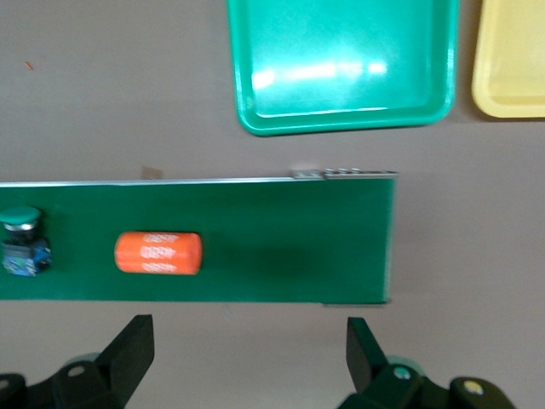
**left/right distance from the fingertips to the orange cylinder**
5.1 inches to the left

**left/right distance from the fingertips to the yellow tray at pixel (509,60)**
11.3 inches to the right

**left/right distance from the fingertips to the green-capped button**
11.0 inches to the left

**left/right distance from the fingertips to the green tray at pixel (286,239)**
1.0 inches to the right

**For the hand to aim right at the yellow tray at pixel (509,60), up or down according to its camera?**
up

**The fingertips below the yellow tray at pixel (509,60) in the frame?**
yes

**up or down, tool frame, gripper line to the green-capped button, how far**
0.9 inches up

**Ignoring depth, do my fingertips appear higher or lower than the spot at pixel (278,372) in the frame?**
higher

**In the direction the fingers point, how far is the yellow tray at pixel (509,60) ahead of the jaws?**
approx. 9.4 inches

